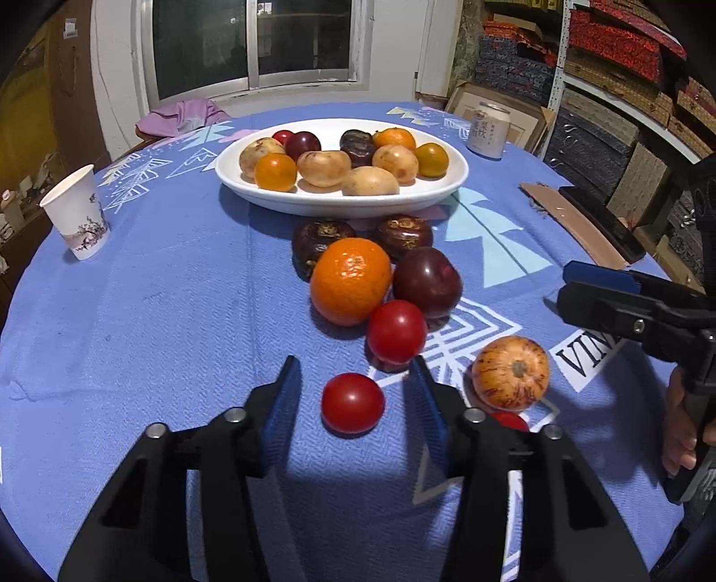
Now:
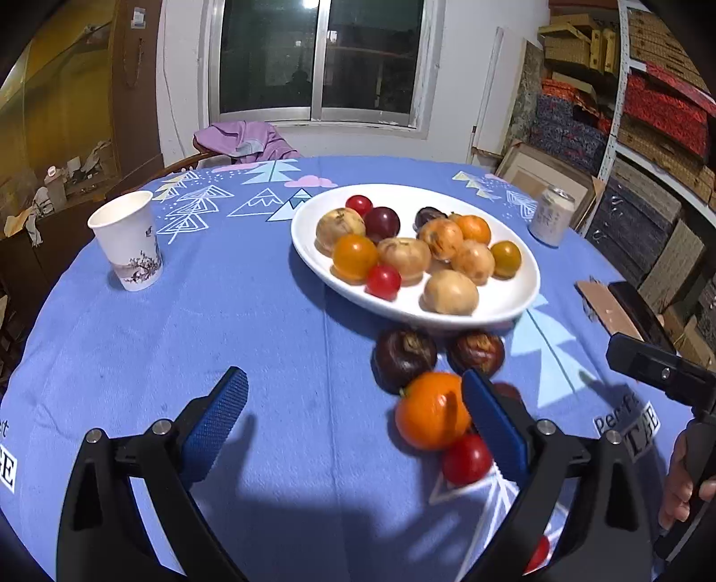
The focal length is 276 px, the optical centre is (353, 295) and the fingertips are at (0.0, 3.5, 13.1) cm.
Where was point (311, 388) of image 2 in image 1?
[234, 289]
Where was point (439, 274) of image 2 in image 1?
[356, 170]
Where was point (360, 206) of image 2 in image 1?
[283, 138]
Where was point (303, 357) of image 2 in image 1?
[228, 266]
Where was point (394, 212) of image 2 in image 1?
[313, 135]
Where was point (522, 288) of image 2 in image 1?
[449, 178]
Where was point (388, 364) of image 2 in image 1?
[302, 250]
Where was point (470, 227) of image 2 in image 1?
[391, 136]
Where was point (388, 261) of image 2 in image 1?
[306, 167]
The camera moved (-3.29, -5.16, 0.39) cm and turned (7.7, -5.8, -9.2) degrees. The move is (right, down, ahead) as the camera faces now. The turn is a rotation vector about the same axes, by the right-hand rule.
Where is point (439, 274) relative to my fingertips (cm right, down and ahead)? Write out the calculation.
Same point in image 1: (356, 170)
Lens distortion: too large to triangulate
Depth by eye ≈ 20.6 cm
Right of the camera ≈ 6.6 cm
Down from the camera ≈ -1.6 cm
From the fingertips = (right, down, depth) - fingertips = (6.6, -1.6, 20.6) - (0.0, 3.5, 13.1) = (6.6, -5.1, 7.5) cm
Between the fingers? no
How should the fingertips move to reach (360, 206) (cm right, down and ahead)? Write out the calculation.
Same point in image 1: (283, 138)
Lens distortion: too large to triangulate
Depth by eye ≈ 30.4 cm
Right of the camera ≈ 0.8 cm
Down from the camera ≈ -10.1 cm
From the fingertips = (right, down, depth) - fingertips = (0.8, -10.1, 30.4) - (0.0, 3.5, 13.1) = (0.8, -13.6, 17.3) cm
Between the fingers? no
